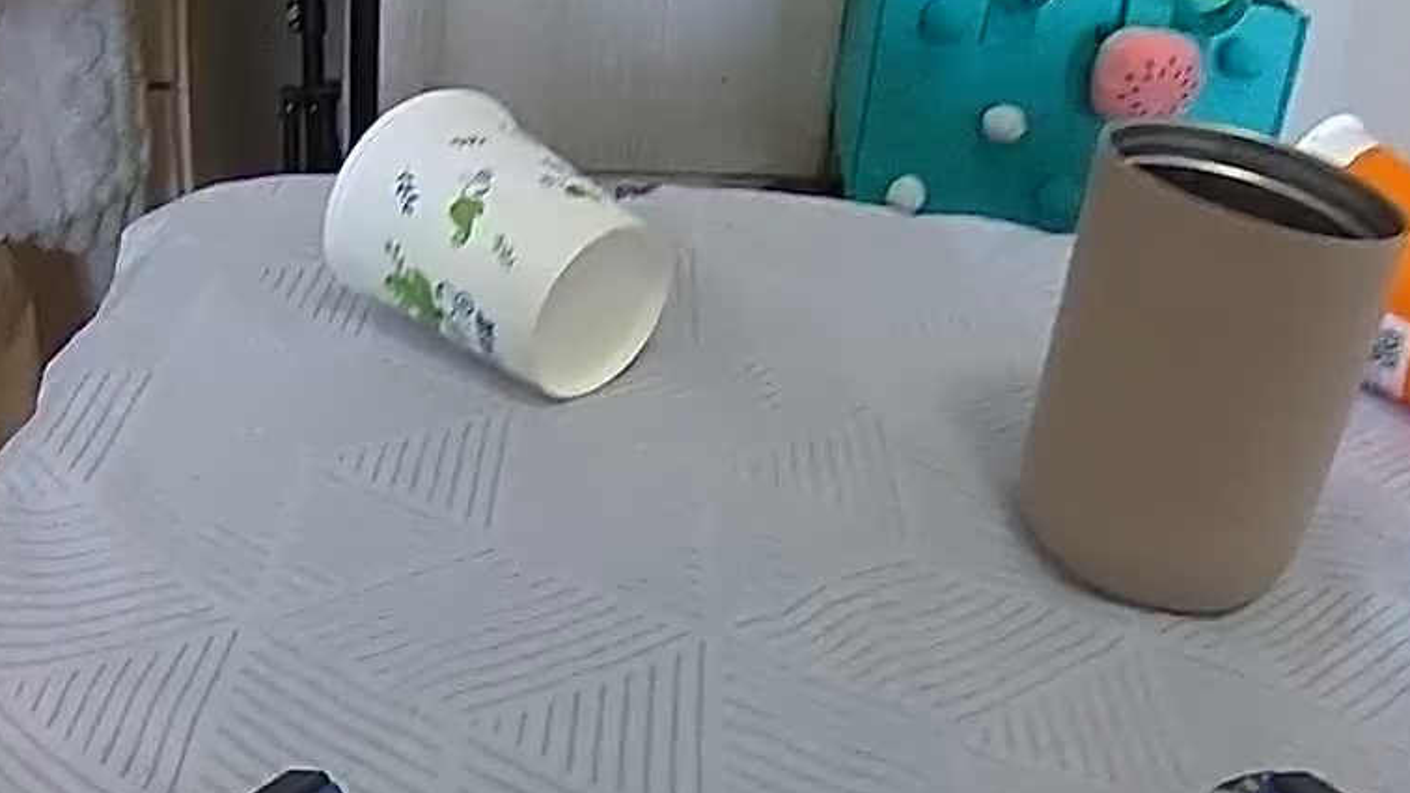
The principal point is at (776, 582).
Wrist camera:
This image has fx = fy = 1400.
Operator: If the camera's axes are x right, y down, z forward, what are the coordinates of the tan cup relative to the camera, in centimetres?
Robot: (9.2, -3.9, 27.9)
